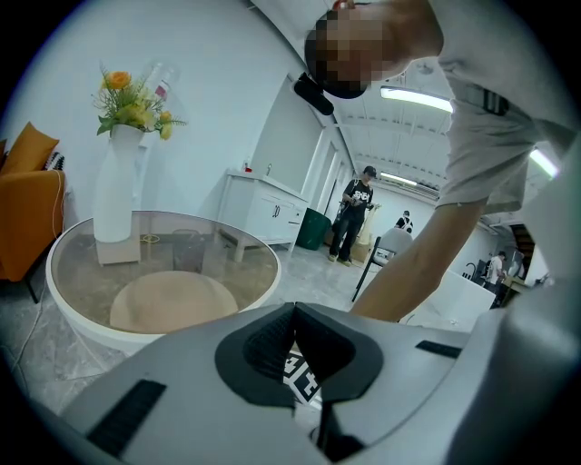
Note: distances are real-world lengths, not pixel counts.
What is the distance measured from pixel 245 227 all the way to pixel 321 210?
9.907 feet

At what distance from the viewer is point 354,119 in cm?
223.3

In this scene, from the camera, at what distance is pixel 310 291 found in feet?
3.571

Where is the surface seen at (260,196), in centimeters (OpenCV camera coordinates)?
(-26.5, -31.4, 112.8)

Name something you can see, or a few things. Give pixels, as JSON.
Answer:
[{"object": "round glass-topped table", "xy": [68, 312]}]

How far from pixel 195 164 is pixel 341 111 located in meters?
2.935

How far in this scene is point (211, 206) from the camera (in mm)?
1249

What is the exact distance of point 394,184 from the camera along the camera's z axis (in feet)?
12.994

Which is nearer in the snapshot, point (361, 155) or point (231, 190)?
point (231, 190)

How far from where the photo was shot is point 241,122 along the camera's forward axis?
1126mm

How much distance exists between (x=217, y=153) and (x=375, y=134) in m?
3.377

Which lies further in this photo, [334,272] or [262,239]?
[334,272]

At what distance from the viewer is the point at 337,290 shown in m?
1.229

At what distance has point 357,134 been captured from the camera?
278.5cm

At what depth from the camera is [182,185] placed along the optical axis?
95.7cm

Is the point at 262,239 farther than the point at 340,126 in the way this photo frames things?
No

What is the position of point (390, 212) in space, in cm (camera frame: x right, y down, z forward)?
(344.8, -75.4, 418.7)

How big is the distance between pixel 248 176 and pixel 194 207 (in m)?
0.585
